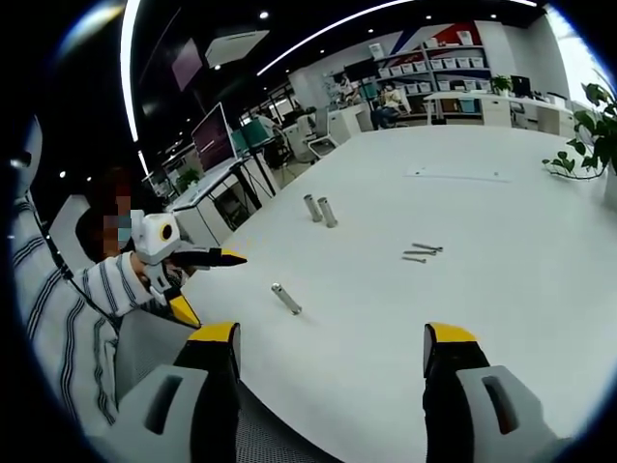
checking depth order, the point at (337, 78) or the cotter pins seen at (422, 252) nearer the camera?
The cotter pins seen at (422, 252) sits closer.

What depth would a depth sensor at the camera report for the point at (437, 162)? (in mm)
The camera is 479 mm from the point at (437, 162).

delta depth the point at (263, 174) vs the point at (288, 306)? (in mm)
Close to 1677 mm.

